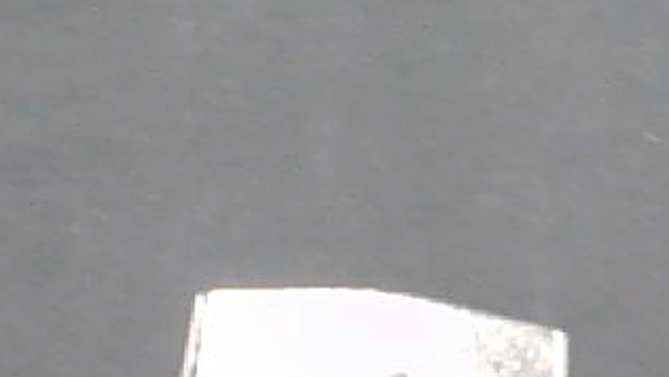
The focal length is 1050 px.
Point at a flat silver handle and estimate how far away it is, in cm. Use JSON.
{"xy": [375, 354], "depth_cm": 13.5}
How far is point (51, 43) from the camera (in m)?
0.605
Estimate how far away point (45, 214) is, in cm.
51.7
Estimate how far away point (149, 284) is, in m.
0.487
